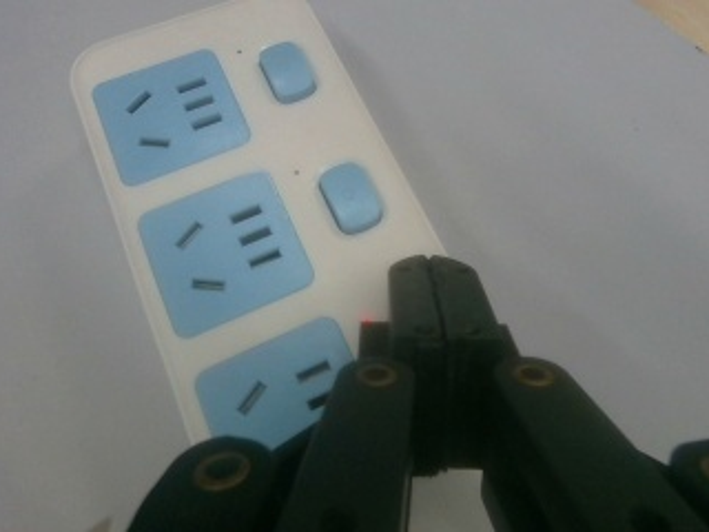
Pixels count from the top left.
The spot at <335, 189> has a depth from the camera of 4.8 inches.
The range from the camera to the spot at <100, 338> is 5.6 inches.
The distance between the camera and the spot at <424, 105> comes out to 6.6 inches.
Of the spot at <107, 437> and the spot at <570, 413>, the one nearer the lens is the spot at <570, 413>.
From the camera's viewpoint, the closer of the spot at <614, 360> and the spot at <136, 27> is the spot at <614, 360>.
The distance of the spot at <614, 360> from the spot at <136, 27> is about 7.8 inches.
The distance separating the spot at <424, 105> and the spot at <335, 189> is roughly 2.5 inches.
